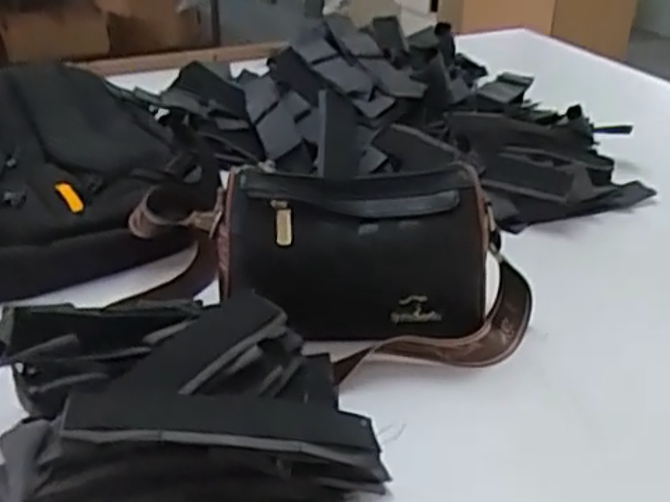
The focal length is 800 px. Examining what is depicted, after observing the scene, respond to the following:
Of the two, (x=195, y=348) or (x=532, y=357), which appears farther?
(x=532, y=357)

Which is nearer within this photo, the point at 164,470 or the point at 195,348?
the point at 164,470

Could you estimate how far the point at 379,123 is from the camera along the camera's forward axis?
3.295 ft

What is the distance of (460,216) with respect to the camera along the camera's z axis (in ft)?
2.116

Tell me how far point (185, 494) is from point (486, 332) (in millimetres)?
306

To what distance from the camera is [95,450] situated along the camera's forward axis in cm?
43.7

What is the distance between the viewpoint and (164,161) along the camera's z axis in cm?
88.5

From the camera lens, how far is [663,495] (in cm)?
55.7

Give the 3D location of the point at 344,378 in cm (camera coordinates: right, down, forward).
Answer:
(0.8, 10.6, 66.4)

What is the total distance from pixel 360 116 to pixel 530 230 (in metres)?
0.265

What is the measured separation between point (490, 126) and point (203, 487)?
678 millimetres

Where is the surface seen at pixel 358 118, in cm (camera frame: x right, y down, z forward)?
(3.1, -16.8, 101.9)

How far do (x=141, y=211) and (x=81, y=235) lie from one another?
4.68 inches

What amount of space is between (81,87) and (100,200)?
371mm

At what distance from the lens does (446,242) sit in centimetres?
64.9

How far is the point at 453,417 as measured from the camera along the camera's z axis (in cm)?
61.4

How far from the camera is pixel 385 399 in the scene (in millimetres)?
629

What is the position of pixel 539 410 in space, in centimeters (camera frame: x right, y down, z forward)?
(15.9, 12.4, 61.4)

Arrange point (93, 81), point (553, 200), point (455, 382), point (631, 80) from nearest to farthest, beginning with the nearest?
point (455, 382) → point (553, 200) → point (93, 81) → point (631, 80)

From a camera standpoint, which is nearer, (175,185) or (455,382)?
(455,382)

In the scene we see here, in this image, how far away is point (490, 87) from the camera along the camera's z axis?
109.6 cm

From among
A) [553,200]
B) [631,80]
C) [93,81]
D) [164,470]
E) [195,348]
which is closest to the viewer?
[164,470]

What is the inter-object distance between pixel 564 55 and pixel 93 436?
146.7 centimetres
